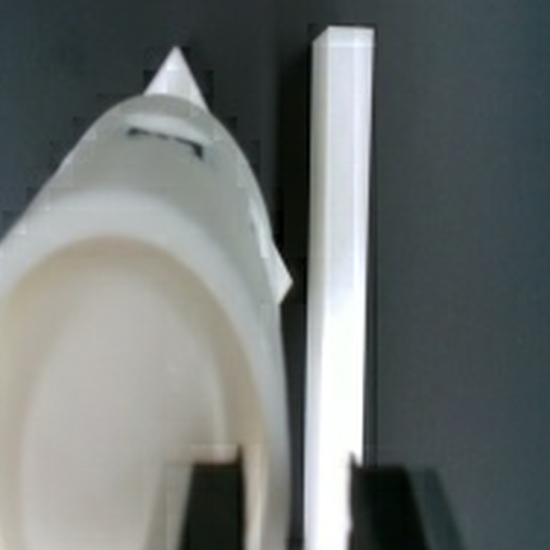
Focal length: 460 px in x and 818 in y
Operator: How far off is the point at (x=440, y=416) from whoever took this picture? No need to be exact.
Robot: 26 cm.
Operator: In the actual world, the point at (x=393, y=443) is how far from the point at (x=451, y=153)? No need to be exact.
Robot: 9 cm.
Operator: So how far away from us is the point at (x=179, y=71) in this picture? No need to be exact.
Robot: 21 cm.
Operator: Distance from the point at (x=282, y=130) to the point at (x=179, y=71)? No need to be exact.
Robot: 5 cm.
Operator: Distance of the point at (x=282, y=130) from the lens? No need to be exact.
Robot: 23 cm.
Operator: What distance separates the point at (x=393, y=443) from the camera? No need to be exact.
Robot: 25 cm.
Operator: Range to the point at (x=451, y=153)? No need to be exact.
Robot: 25 cm.
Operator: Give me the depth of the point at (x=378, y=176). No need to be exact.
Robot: 24 cm.
